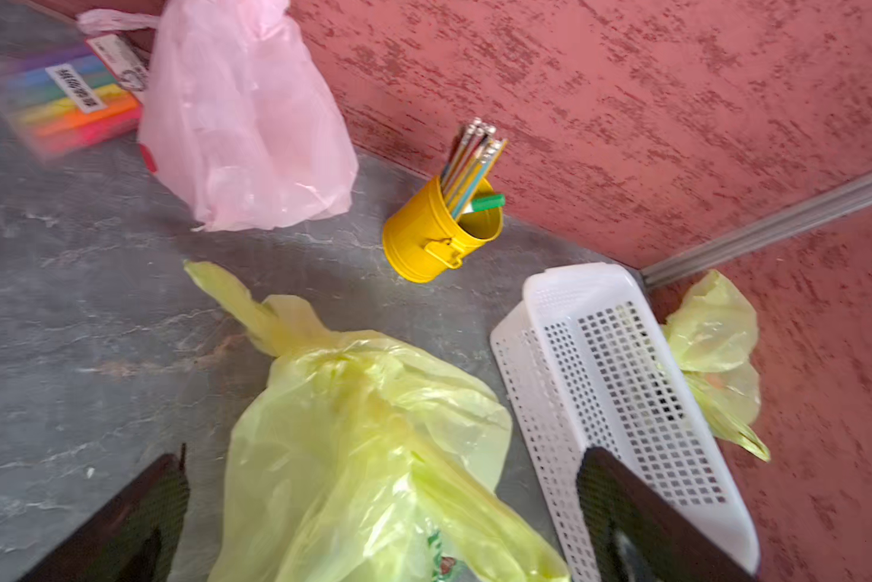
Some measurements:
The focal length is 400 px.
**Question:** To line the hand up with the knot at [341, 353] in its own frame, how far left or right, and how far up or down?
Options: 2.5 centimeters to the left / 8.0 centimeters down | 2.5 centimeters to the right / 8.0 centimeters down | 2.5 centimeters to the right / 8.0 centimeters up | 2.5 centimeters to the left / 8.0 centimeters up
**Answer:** 2.5 centimeters to the left / 8.0 centimeters down

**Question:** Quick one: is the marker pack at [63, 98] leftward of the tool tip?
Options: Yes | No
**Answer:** Yes

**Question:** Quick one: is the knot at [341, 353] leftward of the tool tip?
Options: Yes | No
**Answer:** Yes

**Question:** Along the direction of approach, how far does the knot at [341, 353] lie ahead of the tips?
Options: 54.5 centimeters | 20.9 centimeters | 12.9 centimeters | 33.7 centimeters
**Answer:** 12.9 centimeters

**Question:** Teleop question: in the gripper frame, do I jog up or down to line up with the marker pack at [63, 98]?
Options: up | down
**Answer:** up

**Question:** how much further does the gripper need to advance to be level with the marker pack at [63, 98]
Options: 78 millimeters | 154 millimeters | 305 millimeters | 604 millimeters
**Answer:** 305 millimeters

